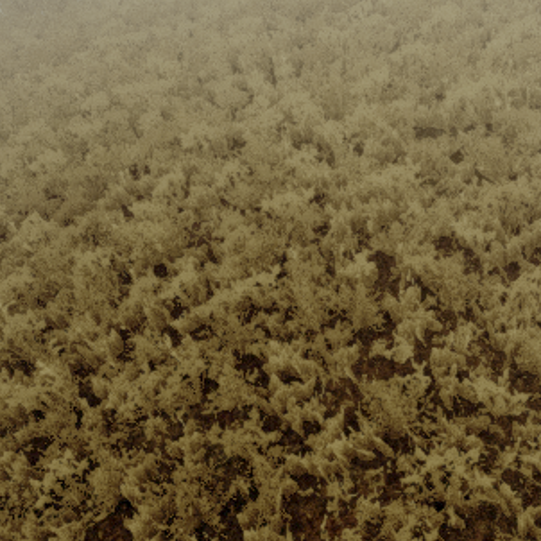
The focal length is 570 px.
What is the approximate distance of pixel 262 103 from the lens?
8.99m

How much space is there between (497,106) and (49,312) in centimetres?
637

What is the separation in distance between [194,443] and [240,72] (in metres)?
7.57

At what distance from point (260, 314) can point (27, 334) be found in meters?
2.80

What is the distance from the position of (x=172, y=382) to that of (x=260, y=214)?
9.11 feet

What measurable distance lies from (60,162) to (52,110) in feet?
6.07

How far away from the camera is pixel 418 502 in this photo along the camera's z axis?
4591 mm

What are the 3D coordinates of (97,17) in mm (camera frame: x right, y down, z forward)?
(-4412, -6477, 13922)

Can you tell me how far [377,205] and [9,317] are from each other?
14.5ft

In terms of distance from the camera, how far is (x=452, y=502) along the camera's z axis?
15.2 ft

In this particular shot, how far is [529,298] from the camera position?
211 inches

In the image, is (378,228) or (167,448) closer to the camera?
(167,448)

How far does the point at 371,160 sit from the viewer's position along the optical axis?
7.38m

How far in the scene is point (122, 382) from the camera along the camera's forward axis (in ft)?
19.9

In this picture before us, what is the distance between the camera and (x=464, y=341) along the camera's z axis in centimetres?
552

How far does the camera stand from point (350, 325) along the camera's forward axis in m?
5.80

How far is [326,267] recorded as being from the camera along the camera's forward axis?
6828 mm

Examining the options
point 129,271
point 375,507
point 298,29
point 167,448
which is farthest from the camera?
point 298,29

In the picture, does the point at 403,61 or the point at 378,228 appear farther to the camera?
the point at 403,61

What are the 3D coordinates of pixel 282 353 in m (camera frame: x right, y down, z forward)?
(0.11, 0.79, 5.76)

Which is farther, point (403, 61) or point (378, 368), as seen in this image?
point (403, 61)

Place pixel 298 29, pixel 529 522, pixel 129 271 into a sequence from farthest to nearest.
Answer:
pixel 298 29
pixel 129 271
pixel 529 522

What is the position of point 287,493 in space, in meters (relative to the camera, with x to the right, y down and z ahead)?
(0.13, 1.82, 4.95)
